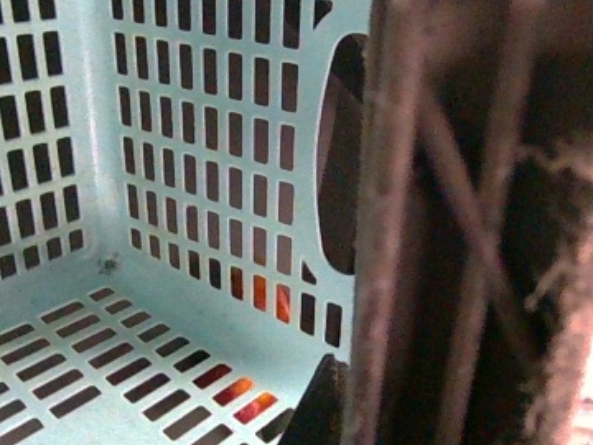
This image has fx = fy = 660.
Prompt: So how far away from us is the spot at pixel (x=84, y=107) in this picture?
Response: It's 354 mm away.

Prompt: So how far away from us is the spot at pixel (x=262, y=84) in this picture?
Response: It's 285 mm away.

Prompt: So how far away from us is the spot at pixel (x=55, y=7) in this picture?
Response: It's 323 mm away.

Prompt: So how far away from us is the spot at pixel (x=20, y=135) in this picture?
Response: It's 333 mm away.

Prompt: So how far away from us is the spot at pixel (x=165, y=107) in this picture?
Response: It's 327 mm away.

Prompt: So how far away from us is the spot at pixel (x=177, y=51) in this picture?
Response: It's 310 mm away.

